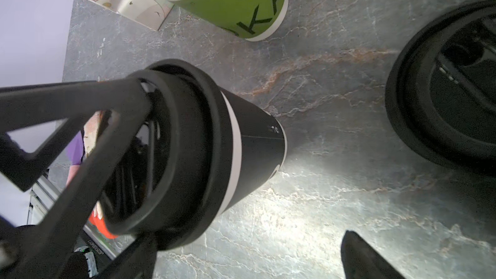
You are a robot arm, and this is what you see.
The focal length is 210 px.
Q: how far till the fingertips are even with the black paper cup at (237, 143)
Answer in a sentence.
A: For the fingertips to be even with the black paper cup at (237, 143), the arm must advance 1.8 centimeters.
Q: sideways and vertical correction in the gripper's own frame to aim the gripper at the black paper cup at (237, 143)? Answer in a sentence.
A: To line the gripper up with the black paper cup at (237, 143) in its own frame, it should move 0.5 centimeters to the left and 3.9 centimeters up.
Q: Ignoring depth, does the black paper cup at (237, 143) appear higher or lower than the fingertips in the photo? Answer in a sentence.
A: In the photo, the black paper cup at (237, 143) appears higher than the fingertips.
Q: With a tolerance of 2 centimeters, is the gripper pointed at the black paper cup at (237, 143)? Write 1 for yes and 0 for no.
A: 0
